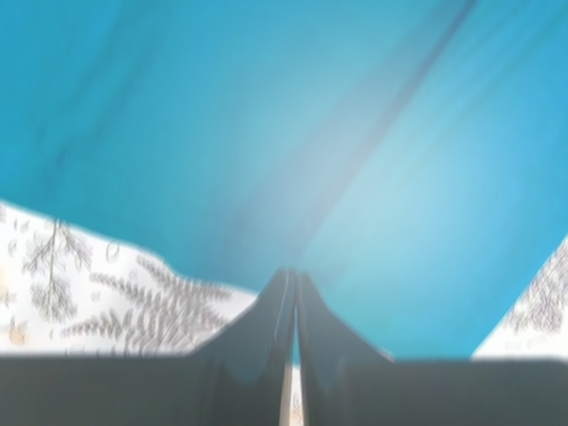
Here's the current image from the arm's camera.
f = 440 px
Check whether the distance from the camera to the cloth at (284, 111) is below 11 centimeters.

No.

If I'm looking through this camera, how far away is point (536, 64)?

16.6 centimeters.

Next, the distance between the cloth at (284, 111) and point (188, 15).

5.1 centimeters.

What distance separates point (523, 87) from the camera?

16.9 centimeters.

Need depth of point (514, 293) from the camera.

20.5 centimeters.

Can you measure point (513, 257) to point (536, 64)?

8.4 centimeters.

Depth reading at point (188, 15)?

17.0 centimeters.

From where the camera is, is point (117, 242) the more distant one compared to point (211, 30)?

Yes.

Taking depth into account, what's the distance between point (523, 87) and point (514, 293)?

9.6 centimeters.

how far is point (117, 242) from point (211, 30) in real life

10.8 centimeters.

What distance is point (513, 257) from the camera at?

19.7 centimeters.

